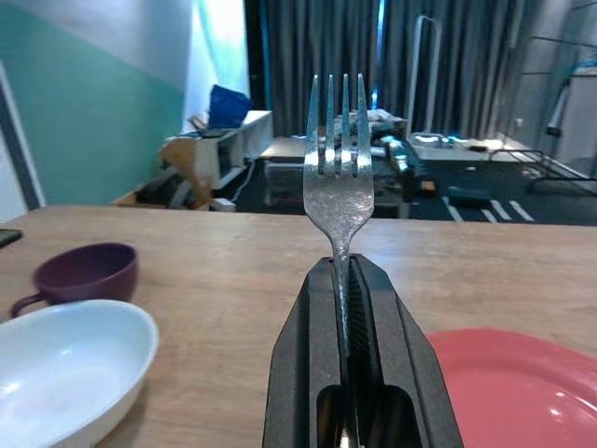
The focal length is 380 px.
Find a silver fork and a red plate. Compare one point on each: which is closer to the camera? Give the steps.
Silver fork: at (337, 186), depth ≈ 12.8 cm
Red plate: at (523, 391), depth ≈ 28.5 cm
Compare the depths: 12.8 < 28.5
Closer to the camera: silver fork
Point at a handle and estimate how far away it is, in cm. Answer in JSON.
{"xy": [23, 302], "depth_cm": 32.2}
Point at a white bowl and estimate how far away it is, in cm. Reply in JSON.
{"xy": [48, 410], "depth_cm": 27.6}
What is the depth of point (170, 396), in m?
0.294
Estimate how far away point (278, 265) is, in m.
0.486
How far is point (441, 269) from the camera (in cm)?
46.9
